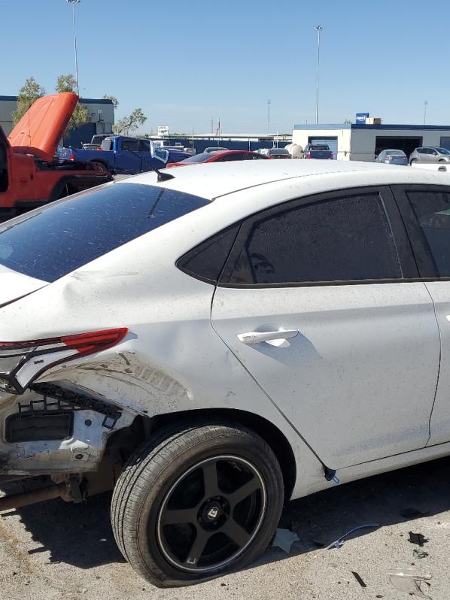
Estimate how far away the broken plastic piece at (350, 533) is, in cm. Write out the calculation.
Edge pixels: (325, 548), (376, 524)
True span ≈ 26.3 cm
Span in pixels = √((376 − 325)² + (548 − 524)²) = 56 px
Focal length ≈ 750 px
Distance from the camera = focal length × true span / span in pixels = 750 × 26.3 / 56 = 352.2 cm
